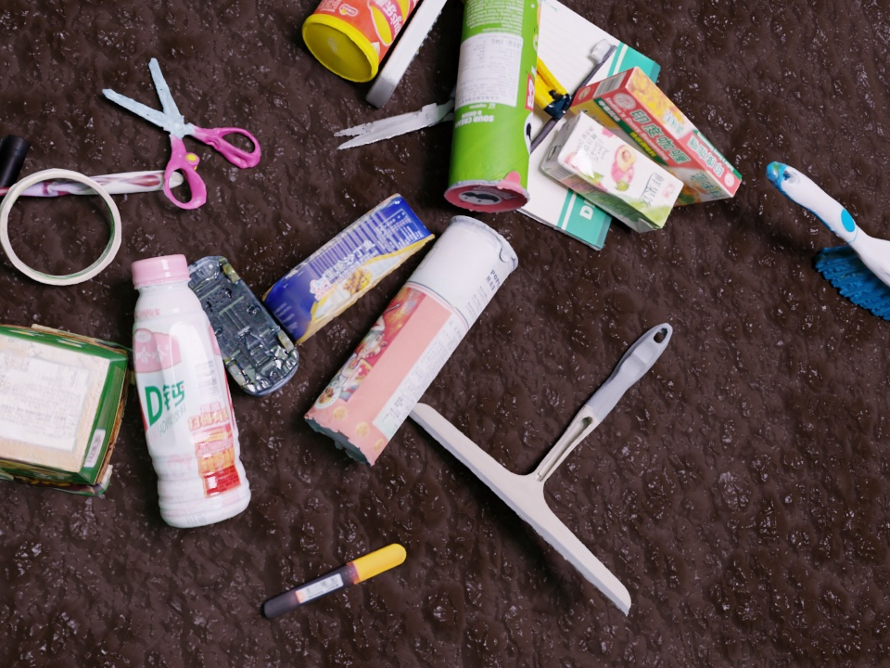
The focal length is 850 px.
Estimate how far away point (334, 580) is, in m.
0.69
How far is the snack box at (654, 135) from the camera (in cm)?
78.5
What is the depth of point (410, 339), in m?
0.67
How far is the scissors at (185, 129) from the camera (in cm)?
69.0
